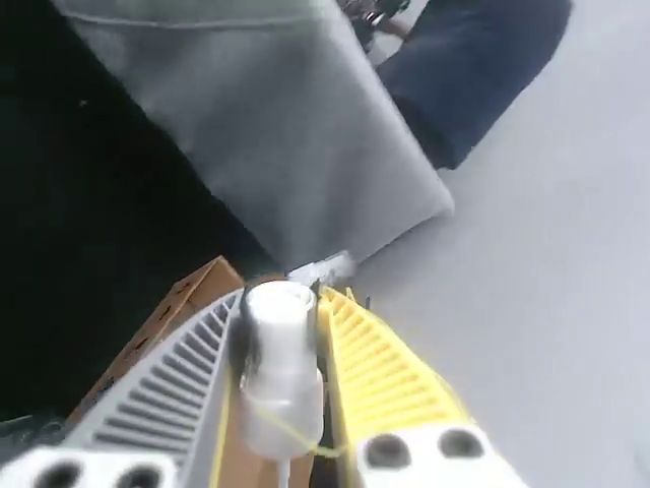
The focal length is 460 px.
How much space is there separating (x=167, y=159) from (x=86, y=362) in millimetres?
225

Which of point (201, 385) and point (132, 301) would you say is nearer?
point (201, 385)

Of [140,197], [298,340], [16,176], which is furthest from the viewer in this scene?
[140,197]

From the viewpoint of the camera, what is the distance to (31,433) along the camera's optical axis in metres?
0.24

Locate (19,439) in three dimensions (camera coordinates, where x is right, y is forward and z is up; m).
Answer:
(-0.146, 0.230, -0.100)

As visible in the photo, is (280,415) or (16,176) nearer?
(280,415)

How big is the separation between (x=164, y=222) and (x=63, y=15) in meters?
0.20

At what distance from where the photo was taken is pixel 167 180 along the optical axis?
0.45m

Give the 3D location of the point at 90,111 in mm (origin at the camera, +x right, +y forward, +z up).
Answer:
(-196, 411, 113)

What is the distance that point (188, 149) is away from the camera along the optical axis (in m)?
0.46

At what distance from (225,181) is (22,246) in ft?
0.70

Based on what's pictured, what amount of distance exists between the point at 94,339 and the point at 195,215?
0.18m

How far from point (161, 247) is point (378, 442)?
1.175 ft

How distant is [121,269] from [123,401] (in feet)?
0.96

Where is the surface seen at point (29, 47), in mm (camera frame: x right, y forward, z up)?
(-235, 384, 159)

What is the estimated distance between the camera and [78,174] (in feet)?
1.20

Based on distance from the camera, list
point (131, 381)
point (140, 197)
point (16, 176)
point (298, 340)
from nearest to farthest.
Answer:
point (131, 381) → point (298, 340) → point (16, 176) → point (140, 197)

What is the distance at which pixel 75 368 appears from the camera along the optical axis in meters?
0.29

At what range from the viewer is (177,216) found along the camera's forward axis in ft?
1.45

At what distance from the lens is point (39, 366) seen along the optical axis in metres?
0.27

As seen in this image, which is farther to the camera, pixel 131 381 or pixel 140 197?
pixel 140 197

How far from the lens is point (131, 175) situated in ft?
1.37

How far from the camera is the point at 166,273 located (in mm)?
394
